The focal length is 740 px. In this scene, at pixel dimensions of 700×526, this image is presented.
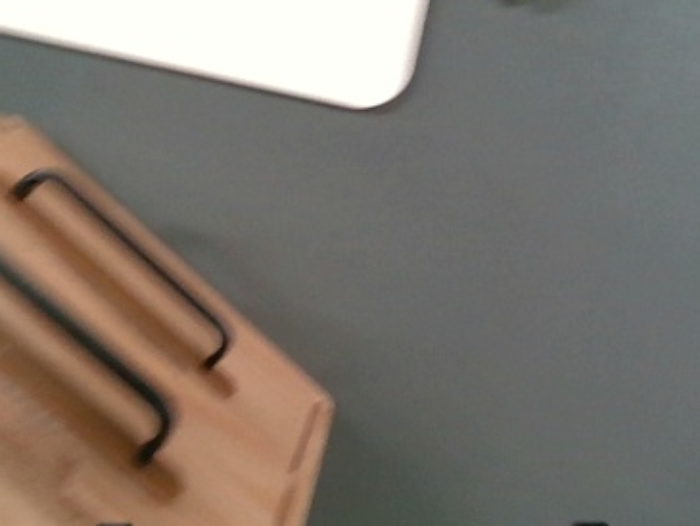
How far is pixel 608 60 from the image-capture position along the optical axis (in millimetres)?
557

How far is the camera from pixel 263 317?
0.618 meters

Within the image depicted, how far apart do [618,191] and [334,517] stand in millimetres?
369

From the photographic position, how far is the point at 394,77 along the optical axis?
57.0cm

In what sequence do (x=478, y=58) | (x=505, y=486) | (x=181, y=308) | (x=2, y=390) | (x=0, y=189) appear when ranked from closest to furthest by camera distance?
(x=2, y=390), (x=0, y=189), (x=181, y=308), (x=478, y=58), (x=505, y=486)

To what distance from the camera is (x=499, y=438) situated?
62.3 cm

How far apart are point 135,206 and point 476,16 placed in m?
0.307

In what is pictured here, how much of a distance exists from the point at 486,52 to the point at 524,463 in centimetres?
34.2

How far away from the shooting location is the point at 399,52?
566 millimetres

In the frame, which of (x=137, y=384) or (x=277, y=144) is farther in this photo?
(x=277, y=144)

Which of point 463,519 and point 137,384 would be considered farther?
point 463,519

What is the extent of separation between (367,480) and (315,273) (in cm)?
18.9

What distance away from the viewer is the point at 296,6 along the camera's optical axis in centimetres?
56.6

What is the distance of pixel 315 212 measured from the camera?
1.960ft

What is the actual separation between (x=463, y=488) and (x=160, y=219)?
34.3 centimetres

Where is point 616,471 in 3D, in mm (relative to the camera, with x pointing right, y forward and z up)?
(230, 621, -180)

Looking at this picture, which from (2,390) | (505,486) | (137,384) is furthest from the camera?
(505,486)

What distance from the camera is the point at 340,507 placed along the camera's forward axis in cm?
64.7

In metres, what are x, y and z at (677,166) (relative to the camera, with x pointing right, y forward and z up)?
(0.258, 0.568, 0.076)

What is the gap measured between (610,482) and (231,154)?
42.3 cm

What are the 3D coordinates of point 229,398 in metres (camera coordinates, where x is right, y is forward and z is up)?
(-0.078, 0.486, -0.089)

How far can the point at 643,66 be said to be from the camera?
555 millimetres

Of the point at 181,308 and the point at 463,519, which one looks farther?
the point at 463,519
